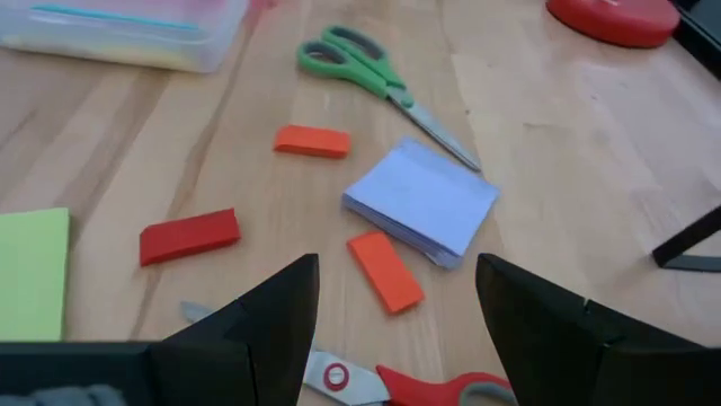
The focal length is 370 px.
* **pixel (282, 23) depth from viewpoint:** 351 millimeters
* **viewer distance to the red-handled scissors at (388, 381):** 157 millimeters
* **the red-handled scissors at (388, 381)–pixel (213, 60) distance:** 257 millimeters
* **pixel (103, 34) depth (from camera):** 262 millimeters
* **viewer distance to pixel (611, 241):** 230 millimeters
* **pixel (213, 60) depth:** 279 millimeters
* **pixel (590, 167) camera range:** 273 millimeters
